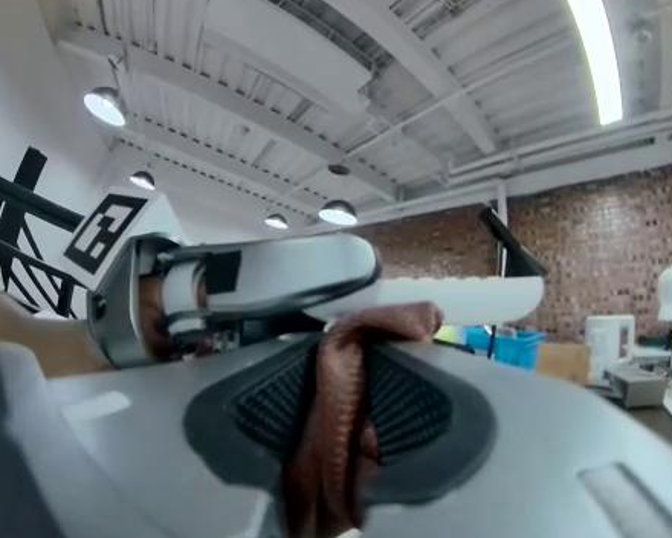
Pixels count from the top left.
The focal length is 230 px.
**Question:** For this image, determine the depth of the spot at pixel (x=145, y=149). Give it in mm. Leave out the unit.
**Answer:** 3902

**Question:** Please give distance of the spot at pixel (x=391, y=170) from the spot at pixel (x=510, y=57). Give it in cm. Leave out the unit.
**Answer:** 234.7

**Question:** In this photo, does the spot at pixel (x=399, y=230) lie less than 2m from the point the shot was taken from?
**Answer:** No

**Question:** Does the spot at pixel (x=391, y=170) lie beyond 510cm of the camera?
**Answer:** No

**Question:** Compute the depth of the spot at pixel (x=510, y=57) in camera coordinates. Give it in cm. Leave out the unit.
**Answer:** 110.0

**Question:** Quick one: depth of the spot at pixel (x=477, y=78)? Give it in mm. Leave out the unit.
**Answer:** 1437

